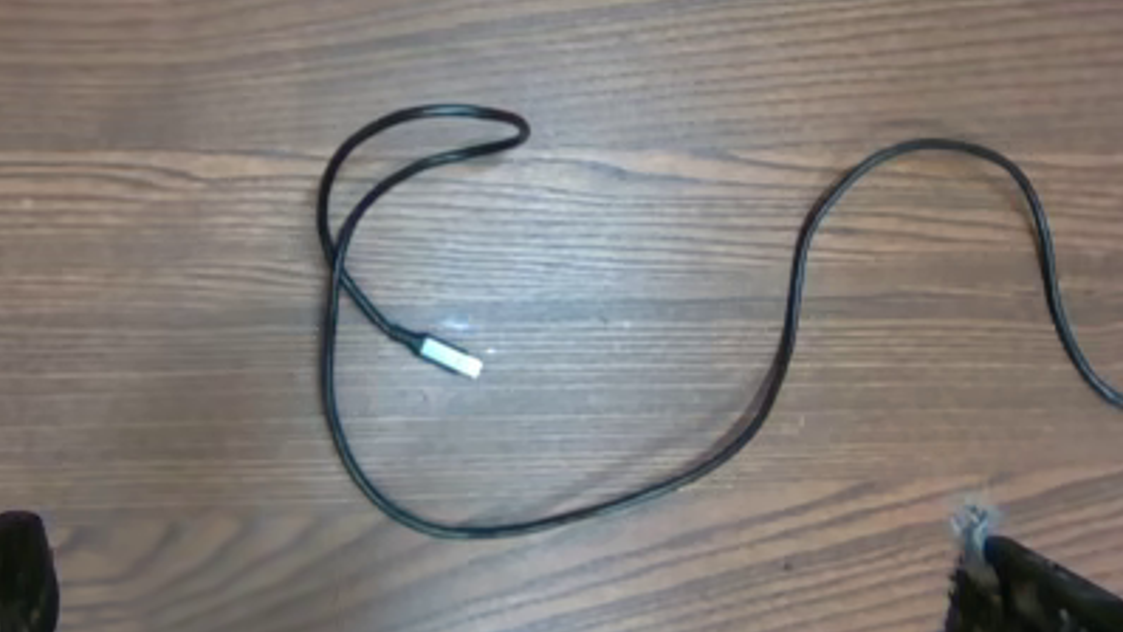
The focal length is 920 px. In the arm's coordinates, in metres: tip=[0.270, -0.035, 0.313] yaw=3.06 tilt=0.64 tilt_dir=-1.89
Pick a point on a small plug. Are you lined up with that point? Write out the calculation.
Small plug: pixel (447, 356)
Going straight down, the gripper lands at: (384, 438)
Gap right in the image: about 0.027 m
Gap up in the image: about 0.036 m
Image right, in the arm's axes = (cos(yaw), sin(yaw)) = (cos(3.06), sin(3.06)) = (-0.997, 0.082)
Image up, in the arm's axes = (-sin(yaw), cos(yaw)) = (-0.082, -0.997)
Move = gap right * image right + gap up * image up = 0.027 * (-0.997, 0.082) + 0.036 * (-0.082, -0.997) = (-0.030, -0.034) m
New position = tip + move = (0.270, -0.035) + (-0.030, -0.034) = (0.240, -0.069) m
Distance to move = sqrt((-0.030)^2 + (-0.034)^2) = 0.045 m
Lined up (within 0.02 m)? 0.045 >= 0.02, so no
